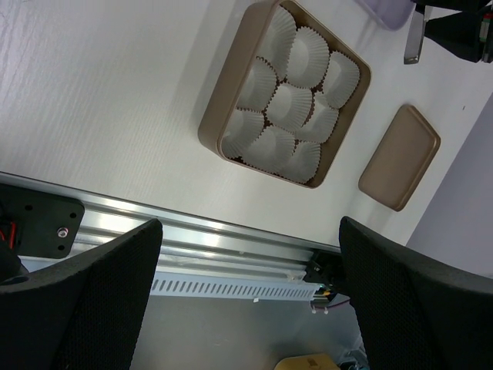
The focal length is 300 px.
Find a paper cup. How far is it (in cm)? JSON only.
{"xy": [309, 55], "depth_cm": 39.3}
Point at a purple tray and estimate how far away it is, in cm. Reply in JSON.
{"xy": [390, 13], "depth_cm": 45.1}
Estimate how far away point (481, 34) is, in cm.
31.3
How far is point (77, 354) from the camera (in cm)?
8.0
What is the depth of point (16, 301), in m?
0.060
